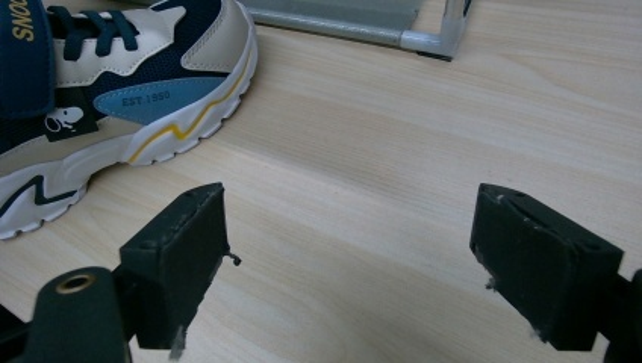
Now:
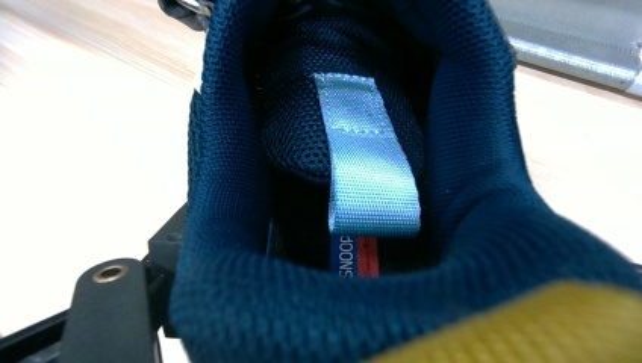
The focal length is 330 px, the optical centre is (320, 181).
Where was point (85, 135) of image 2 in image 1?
hidden
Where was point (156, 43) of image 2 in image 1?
hidden
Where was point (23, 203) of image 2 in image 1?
out of view
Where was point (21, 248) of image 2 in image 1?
out of view
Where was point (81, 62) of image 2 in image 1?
hidden
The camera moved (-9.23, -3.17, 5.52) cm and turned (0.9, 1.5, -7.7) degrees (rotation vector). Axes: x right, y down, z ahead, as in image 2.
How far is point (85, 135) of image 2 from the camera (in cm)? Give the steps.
In image 1: hidden, so can't triangulate
Depth ≈ 18.3 cm
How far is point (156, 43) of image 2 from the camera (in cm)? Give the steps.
In image 1: hidden, so can't triangulate
Depth ≈ 21.8 cm
